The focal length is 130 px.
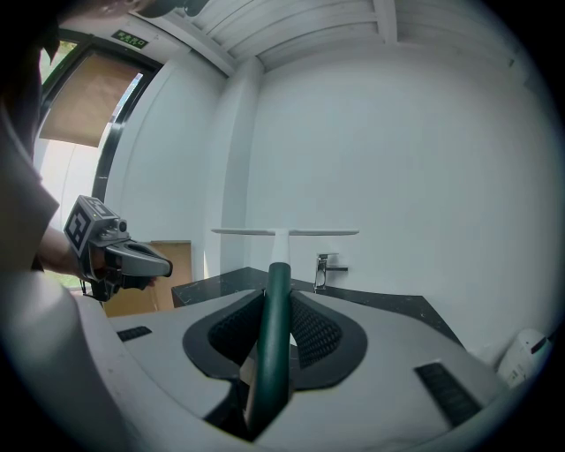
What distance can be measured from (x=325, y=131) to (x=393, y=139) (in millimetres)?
366

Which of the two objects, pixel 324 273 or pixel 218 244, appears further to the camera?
pixel 218 244

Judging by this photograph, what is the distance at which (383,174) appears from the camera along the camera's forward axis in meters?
0.516

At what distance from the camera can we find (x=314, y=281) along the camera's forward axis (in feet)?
2.144

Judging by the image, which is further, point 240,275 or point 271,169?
point 271,169

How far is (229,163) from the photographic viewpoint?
751 mm

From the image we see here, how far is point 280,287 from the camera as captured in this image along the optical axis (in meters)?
0.107

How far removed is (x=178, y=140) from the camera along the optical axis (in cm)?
70.5

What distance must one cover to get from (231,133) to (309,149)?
508 millimetres

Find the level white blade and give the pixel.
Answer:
[284,232]

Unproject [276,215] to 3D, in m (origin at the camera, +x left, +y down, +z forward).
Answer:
(0.033, -0.055, 0.773)

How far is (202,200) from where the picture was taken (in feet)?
2.766

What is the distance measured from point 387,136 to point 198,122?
128.1cm

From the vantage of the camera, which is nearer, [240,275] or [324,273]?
[324,273]

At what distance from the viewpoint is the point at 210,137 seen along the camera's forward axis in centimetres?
85.0

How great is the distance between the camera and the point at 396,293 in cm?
45.9

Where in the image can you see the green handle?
(275, 301)

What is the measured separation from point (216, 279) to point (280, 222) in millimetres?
461

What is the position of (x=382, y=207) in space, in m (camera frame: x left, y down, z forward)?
(-0.455, -0.079, 0.519)
